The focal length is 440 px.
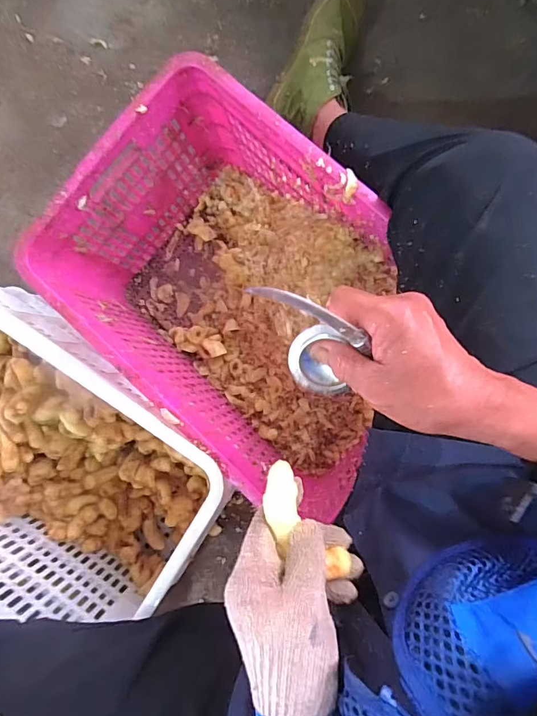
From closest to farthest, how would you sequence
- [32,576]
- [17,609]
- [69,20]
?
[17,609]
[32,576]
[69,20]

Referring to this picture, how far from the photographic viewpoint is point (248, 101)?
0.52m

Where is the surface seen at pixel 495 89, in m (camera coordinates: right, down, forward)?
(0.369, -0.437, 0.715)

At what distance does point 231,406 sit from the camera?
2.361 feet

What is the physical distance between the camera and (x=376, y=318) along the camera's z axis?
309 mm

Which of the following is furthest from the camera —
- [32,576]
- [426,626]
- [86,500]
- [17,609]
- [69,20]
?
[69,20]

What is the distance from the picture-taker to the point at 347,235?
23.06 inches

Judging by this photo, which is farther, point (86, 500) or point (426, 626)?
point (86, 500)

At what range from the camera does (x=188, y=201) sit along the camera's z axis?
0.77 m

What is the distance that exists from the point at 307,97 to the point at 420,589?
2.207 feet

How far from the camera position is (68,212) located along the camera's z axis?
0.56 m

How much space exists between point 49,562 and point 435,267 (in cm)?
69.6

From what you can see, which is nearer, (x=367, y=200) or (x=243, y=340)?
(x=367, y=200)

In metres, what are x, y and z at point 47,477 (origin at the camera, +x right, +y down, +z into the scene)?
(-0.356, 0.192, 0.708)

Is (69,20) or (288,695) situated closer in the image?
(288,695)

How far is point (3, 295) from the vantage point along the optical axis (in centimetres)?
66.2

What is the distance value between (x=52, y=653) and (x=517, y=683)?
44.5cm

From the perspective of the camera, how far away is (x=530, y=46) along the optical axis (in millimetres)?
710

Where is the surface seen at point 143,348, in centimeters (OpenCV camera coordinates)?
(-18.0, -1.4, 63.3)

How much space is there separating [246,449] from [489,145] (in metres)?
0.44

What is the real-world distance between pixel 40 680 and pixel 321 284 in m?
0.54

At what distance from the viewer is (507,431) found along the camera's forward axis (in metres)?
0.29

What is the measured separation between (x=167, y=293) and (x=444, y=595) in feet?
2.11
